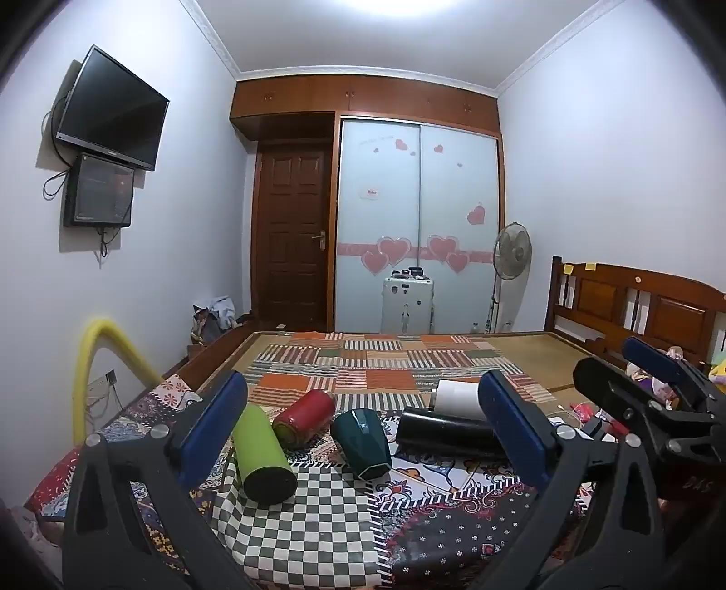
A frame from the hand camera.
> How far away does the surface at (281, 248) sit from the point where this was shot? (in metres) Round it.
about 2.86 metres
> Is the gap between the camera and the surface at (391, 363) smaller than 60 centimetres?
no
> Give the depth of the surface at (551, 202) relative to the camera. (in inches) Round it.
about 62 inches
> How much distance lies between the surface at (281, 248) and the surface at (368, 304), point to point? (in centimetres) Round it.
about 118 centimetres
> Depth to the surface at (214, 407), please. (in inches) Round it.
about 3 inches
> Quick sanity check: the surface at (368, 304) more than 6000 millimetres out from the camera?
no
